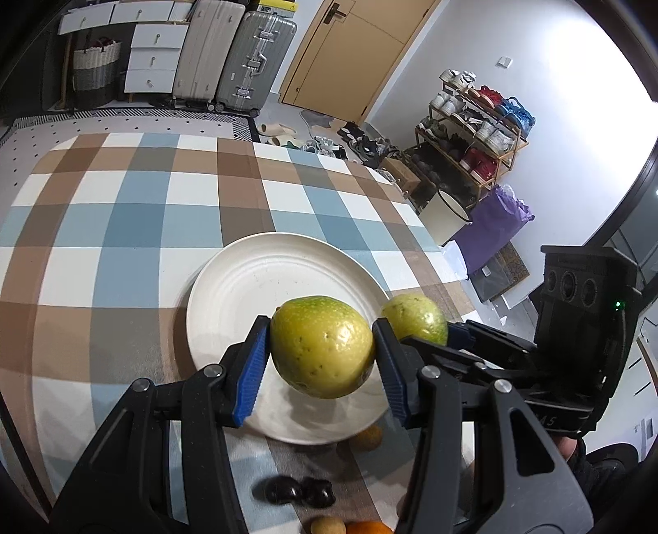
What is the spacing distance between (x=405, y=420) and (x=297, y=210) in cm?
29.8

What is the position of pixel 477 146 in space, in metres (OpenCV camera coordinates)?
(0.926, -0.661, 1.195)

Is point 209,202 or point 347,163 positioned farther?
point 347,163

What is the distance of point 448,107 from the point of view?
1.234 m

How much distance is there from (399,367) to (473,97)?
5.565ft

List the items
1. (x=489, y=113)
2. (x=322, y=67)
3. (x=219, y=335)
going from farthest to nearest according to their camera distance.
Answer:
1. (x=322, y=67)
2. (x=489, y=113)
3. (x=219, y=335)

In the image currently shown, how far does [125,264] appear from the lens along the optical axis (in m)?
0.180

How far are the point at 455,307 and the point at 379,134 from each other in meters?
2.247

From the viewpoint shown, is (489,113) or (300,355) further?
(489,113)

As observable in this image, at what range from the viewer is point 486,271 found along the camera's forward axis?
1292 millimetres

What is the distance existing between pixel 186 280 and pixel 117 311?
0.236ft

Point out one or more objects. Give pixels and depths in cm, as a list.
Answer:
- green fruit (323, 353): 9.4 cm
- plate (214, 312): 18.8 cm
- counter (123, 214): 20.7 cm

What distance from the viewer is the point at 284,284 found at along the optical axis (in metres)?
0.242

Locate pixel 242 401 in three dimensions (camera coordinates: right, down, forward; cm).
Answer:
(-2.6, 4.7, 7.0)

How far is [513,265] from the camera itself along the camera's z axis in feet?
3.890

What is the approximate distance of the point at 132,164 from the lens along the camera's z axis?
0.251 metres

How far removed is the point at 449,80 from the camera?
1218 mm

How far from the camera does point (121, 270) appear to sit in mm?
174
